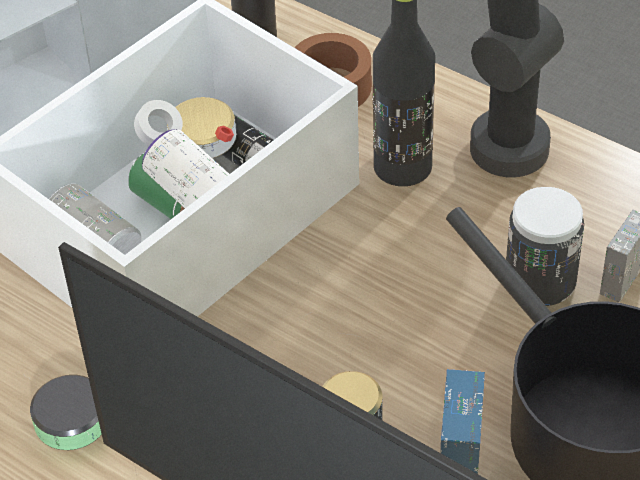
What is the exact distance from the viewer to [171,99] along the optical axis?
2.083 metres

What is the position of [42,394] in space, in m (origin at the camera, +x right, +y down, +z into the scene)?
(-0.311, 0.173, 1.800)

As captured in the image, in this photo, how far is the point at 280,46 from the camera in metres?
1.975

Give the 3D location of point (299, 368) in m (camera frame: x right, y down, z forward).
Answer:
(-0.024, 0.149, 1.857)

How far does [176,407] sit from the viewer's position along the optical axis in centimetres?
152.7

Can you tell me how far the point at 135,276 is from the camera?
5.806 feet

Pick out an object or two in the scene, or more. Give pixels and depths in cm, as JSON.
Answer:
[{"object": "jar", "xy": [546, 242], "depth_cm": 182.0}]

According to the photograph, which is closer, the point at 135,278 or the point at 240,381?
the point at 240,381

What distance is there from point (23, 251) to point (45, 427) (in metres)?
0.258

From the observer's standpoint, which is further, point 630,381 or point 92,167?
point 92,167

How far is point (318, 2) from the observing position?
3.609 metres

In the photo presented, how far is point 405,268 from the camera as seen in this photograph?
1953 millimetres

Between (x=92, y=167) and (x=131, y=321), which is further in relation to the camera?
(x=92, y=167)

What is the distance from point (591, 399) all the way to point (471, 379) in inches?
9.68

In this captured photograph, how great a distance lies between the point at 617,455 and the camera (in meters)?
1.632

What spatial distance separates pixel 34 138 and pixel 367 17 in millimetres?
1754

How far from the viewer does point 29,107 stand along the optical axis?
3402 mm

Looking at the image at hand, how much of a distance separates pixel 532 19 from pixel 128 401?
2.237 feet
